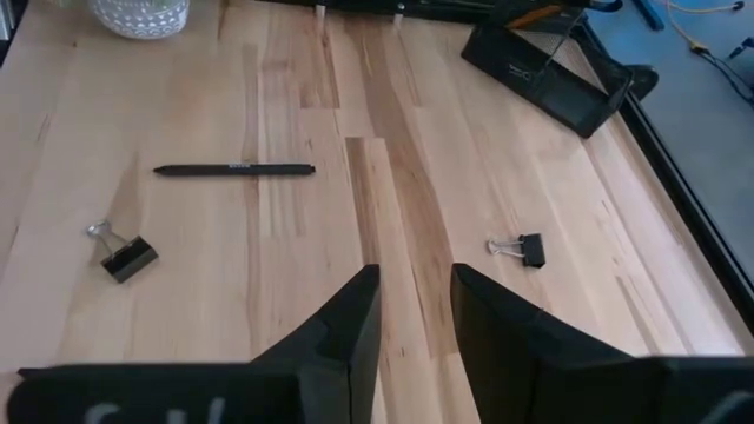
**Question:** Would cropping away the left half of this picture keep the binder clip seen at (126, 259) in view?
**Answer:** no

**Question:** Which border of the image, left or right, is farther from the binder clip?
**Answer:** right

